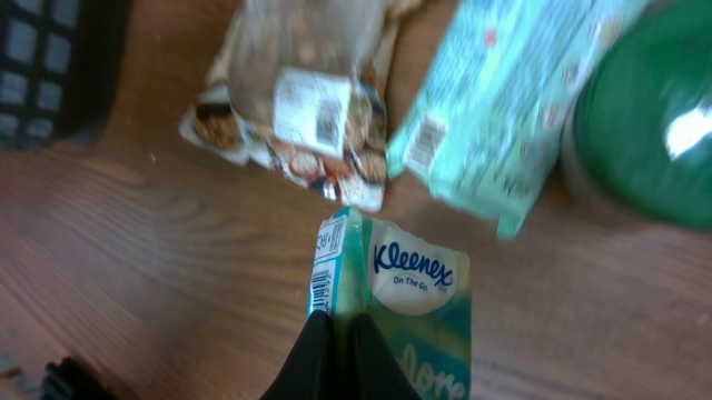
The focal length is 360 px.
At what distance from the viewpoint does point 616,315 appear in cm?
16.9

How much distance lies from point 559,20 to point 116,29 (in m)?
0.35

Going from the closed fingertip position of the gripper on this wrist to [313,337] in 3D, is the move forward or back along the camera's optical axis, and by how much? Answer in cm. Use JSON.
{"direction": "back", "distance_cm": 1.8}

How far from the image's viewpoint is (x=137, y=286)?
318 mm

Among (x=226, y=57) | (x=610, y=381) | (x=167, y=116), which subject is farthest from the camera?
(x=167, y=116)

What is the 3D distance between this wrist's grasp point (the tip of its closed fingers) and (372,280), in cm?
1.4

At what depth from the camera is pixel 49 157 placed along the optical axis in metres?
0.38

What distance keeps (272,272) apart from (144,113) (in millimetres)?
189

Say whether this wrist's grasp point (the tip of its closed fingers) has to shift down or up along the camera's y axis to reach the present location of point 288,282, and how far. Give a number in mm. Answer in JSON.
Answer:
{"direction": "down", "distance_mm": 23}

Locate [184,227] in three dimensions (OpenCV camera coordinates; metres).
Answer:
(-0.137, 0.023, 0.293)

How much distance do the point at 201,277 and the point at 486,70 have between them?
0.25 meters

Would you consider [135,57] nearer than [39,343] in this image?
Yes

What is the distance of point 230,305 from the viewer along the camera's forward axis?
0.27 m

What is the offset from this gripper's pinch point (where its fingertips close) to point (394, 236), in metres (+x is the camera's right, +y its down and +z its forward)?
(0.012, -0.024, 0.009)

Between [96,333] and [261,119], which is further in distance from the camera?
[96,333]

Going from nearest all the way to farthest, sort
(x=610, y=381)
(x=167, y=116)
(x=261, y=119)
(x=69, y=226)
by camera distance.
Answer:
(x=610, y=381) < (x=261, y=119) < (x=167, y=116) < (x=69, y=226)

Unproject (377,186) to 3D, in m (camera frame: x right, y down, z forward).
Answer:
(0.014, -0.007, 0.199)

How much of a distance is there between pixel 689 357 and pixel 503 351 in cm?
7.6

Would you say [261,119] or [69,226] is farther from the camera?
[69,226]

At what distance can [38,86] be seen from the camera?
0.27 metres

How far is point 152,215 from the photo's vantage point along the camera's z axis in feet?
1.01

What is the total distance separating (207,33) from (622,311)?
1.064 feet

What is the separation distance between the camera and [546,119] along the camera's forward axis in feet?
0.53

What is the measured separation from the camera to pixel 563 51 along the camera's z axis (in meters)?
0.16

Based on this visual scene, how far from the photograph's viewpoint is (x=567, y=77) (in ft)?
0.51

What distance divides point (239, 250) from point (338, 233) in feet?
0.62

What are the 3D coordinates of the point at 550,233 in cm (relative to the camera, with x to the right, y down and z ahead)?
(10.0, 1.8, 18.1)
